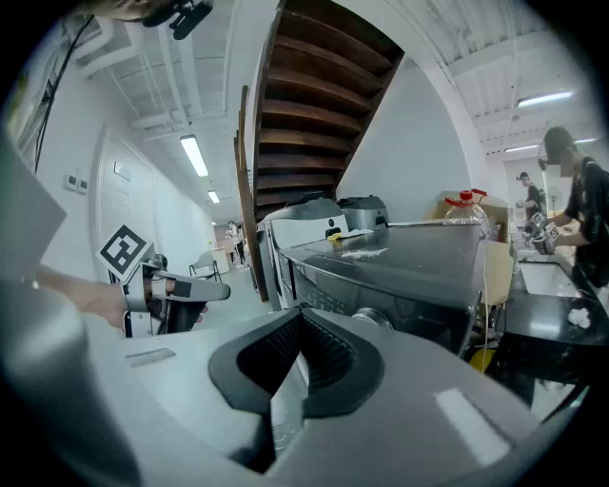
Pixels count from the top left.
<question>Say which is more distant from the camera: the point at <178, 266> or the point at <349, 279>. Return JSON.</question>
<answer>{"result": "point at <178, 266>"}</answer>
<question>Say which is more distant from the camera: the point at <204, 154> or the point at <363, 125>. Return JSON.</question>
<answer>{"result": "point at <204, 154>"}</answer>
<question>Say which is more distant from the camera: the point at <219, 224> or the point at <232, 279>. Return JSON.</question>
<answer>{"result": "point at <219, 224>"}</answer>
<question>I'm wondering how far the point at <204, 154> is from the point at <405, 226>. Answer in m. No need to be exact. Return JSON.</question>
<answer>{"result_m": 2.9}</answer>
